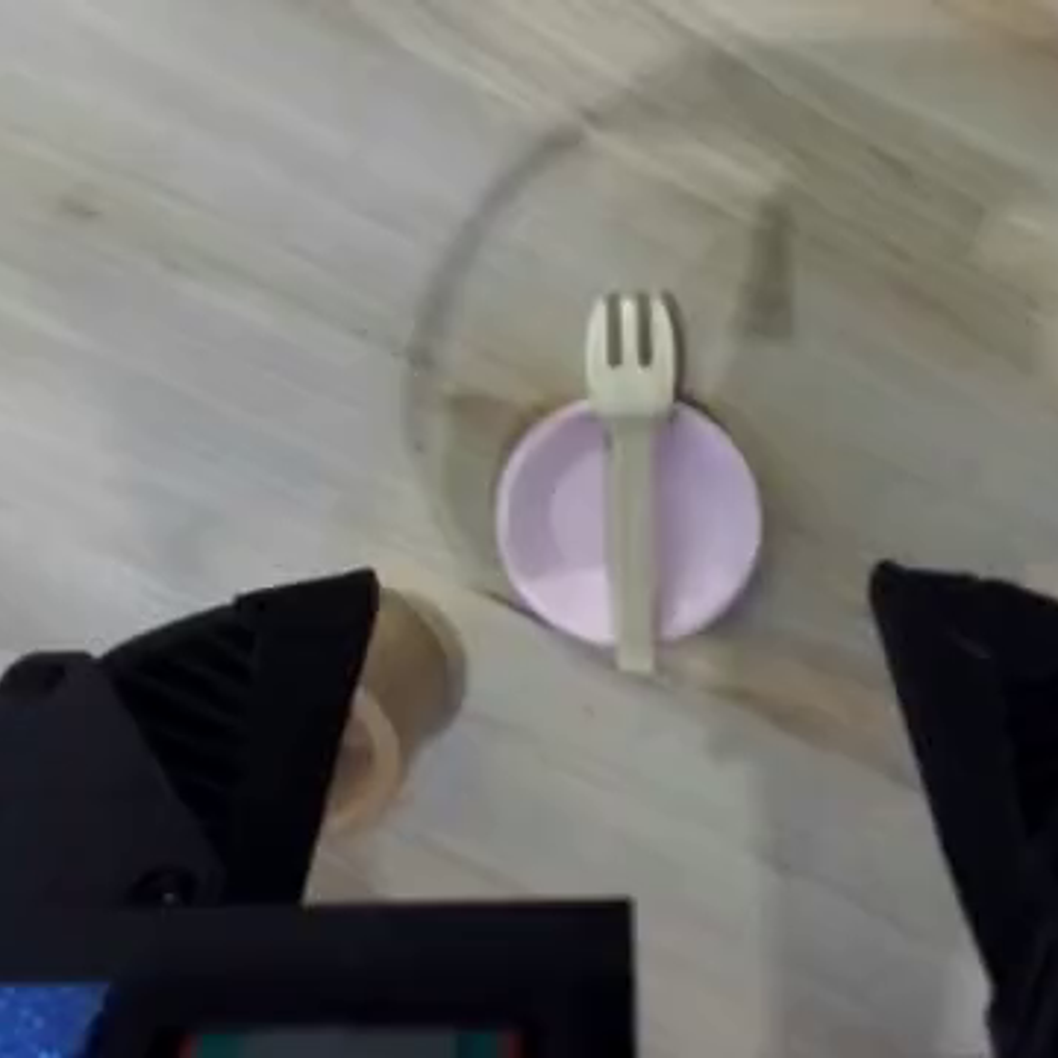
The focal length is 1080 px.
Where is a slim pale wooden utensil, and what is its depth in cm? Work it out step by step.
Location: (633, 351)
Edge pixels: (631, 295), (631, 671)
Size in the image = 671 - 295 = 376 px
Actual size ≈ 11.2 cm
Depth = focal length · actual size / size in the image = 1080 · 11.2 / 376 = 32.2 cm
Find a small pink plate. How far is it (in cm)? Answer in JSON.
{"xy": [553, 483], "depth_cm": 32.7}
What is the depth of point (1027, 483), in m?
0.323
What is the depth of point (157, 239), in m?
0.321
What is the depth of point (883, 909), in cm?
36.3
